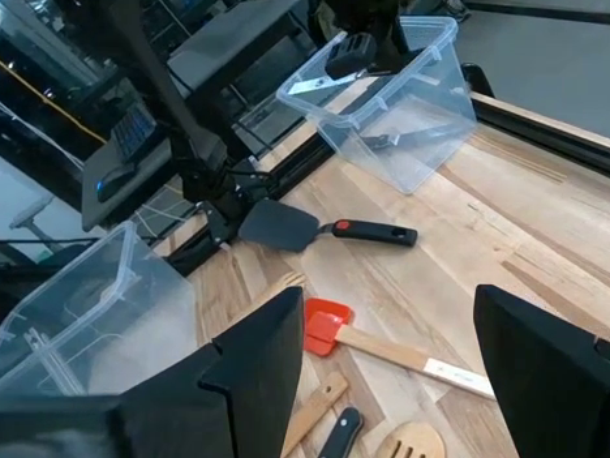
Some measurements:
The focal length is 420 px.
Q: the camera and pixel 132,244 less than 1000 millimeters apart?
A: yes
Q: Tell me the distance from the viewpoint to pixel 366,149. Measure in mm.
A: Around 506 millimeters.
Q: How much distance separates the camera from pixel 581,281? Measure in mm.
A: Estimated at 346 millimeters.
